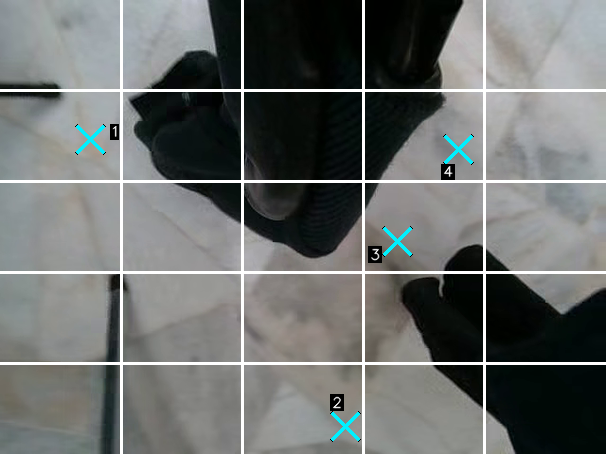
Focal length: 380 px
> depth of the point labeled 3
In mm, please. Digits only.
712
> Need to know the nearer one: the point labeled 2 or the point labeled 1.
point labeled 1
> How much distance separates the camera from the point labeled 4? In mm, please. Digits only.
693
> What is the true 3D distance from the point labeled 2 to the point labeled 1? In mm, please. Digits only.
739
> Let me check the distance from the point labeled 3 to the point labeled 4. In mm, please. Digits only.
203
